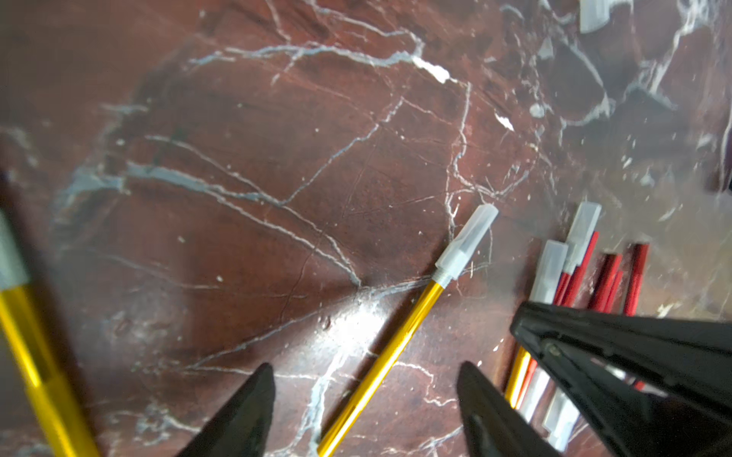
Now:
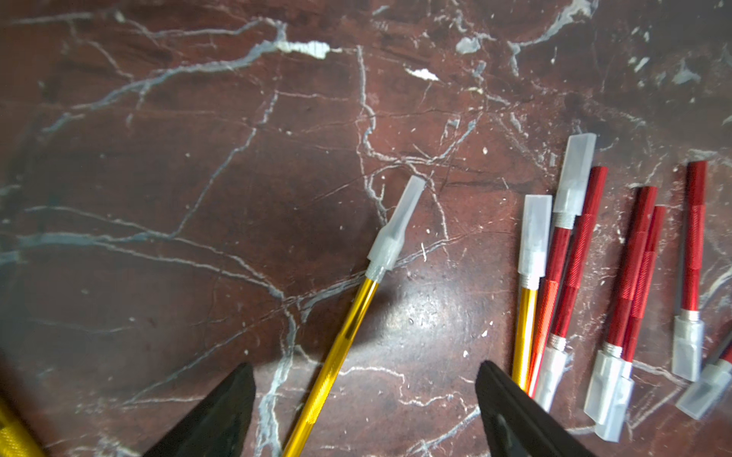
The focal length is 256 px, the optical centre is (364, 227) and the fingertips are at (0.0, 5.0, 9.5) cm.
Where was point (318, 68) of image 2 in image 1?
[437, 90]
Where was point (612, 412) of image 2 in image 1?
[563, 427]
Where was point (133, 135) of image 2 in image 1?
[274, 95]
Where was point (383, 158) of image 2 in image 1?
[463, 181]
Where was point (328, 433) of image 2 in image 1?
[362, 422]
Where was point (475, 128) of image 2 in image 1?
[527, 177]
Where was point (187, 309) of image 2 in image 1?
[275, 279]
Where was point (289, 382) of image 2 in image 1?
[343, 369]
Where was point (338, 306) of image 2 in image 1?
[400, 303]
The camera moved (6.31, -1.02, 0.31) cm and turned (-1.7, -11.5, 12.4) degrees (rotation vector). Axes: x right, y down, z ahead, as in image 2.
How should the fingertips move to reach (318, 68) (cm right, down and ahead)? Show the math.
Same point in image 1: (437, 90)
Lens distortion: small
Corrected for the turn = (437, 90) rotated by (1.7, 11.5, -12.4) degrees = (462, 50)
Disparity in x = 462 - 318 = 144 px
Pixels from centre = 462 - 364 = 98 px
Depth = (focal length * move right - pixels from centre * move ahead) / disparity = (256 * 6.31 - 98 * 0.31) / 144 = (1615.36 - 30.38) / 144 = 1584.98 / 144 = 11.0 cm
Right of the camera: about -1.9 cm
Down from the camera: about -6.4 cm
From the fingertips = (right, down, depth) - fingertips = (-1.9, -6.4, 11.0) - (0.0, 5.0, 9.5) = (-1.9, -11.4, 1.5) cm
Between the fingers? no
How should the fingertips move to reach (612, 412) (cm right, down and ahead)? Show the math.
Same point in image 1: (563, 427)
Lens distortion: small
Corrected for the turn = (563, 427) rotated by (1.7, 11.5, -12.4) degrees = (706, 396)
Disparity in x = 706 - 612 = 94 px
Pixels from centre = 706 - 364 = 342 px
Depth = (focal length * move right - pixels from centre * move ahead) / disparity = (256 * 6.31 - 342 * 0.31) / 94 = (1615.36 - 106.02) / 94 = 1509.34 / 94 = 16.1 cm
Right of the camera: about 15.7 cm
Down from the camera: about 10.9 cm
From the fingertips = (right, down, depth) - fingertips = (15.7, 10.9, 16.1) - (0.0, 5.0, 9.5) = (15.7, 5.9, 6.6) cm
Between the fingers? no
